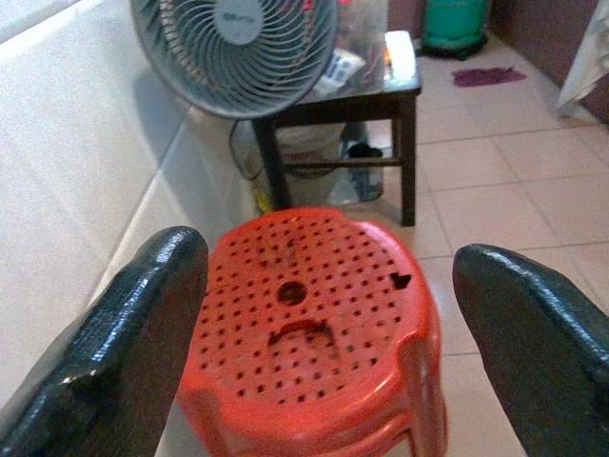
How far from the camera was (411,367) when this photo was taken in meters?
0.385

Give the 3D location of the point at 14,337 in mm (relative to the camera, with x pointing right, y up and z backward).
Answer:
(-246, -92, -327)

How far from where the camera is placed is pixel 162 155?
604 millimetres

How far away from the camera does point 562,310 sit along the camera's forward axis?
0.066 metres

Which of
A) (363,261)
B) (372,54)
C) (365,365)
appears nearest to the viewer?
(365,365)

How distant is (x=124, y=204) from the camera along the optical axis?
1.622 feet

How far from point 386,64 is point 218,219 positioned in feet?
1.727

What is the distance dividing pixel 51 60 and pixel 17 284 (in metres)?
0.228

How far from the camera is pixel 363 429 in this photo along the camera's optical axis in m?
0.352

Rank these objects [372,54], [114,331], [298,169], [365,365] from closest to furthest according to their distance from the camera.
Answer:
[114,331], [365,365], [372,54], [298,169]

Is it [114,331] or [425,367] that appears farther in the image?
[425,367]

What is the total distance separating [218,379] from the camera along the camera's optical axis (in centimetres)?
37.1

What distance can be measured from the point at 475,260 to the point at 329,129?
901mm

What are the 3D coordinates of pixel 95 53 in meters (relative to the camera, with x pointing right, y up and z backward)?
(-0.254, 0.211, -0.465)

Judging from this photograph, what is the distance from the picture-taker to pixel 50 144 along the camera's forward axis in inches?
15.07

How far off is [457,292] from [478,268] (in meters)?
0.014

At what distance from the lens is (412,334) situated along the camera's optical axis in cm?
37.9

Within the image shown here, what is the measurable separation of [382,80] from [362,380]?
65.8 centimetres

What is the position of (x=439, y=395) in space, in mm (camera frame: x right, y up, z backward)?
(157, -198, -458)

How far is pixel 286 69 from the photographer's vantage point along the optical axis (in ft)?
1.628

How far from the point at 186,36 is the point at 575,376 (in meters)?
0.516

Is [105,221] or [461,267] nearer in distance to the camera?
[461,267]

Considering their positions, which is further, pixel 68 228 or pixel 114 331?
pixel 68 228
